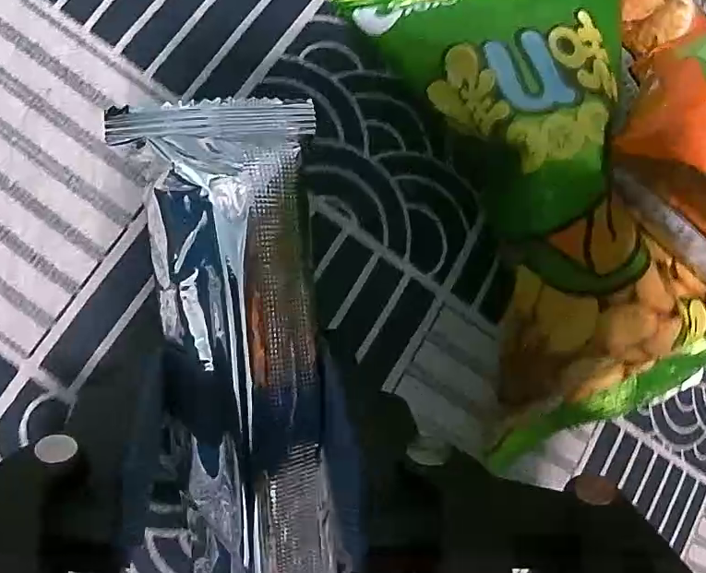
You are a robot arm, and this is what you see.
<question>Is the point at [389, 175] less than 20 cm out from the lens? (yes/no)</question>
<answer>yes</answer>
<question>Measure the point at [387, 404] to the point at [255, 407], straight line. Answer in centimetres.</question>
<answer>approximately 2.5 cm</answer>
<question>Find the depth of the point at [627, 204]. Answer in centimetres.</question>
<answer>approximately 10.3 cm</answer>
